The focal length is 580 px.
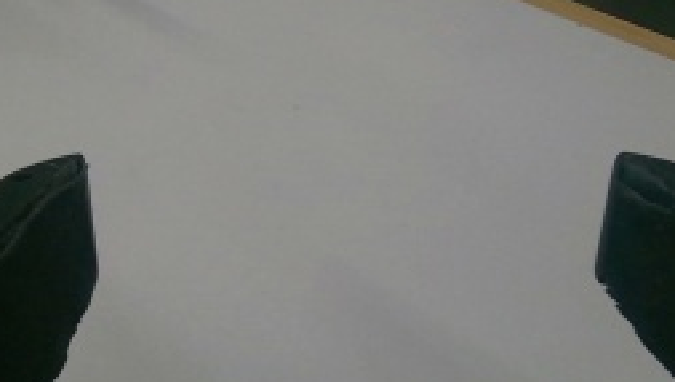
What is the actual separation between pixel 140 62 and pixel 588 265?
21.2 cm

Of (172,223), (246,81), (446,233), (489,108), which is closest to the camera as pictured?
(172,223)

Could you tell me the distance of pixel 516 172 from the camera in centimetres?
26.5

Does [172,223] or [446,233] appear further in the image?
[446,233]

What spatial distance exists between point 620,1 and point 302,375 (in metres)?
1.76

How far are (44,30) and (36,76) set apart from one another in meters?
0.04

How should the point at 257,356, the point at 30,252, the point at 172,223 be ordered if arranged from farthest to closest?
1. the point at 172,223
2. the point at 257,356
3. the point at 30,252

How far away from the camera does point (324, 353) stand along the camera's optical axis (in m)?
0.18

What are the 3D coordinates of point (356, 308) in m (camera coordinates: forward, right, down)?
(0.192, 0.006, 0.037)

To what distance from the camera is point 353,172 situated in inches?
9.50

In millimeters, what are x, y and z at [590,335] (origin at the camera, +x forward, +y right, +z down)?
(205, 84, 48)

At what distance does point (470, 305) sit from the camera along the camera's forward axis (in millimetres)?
203

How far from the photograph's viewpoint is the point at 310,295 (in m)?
0.19

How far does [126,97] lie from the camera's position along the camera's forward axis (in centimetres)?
24.6

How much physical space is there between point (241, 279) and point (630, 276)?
0.429ft

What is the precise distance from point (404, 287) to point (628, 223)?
12.7 centimetres

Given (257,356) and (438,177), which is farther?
(438,177)

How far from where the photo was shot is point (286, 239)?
0.679 feet

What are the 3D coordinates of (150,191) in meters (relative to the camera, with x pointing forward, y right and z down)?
(0.209, -0.069, 0.000)

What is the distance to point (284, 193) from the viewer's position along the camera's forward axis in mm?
224

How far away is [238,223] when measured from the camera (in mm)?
207

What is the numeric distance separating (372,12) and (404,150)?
137 mm

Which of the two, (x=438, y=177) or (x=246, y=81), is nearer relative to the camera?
(x=438, y=177)
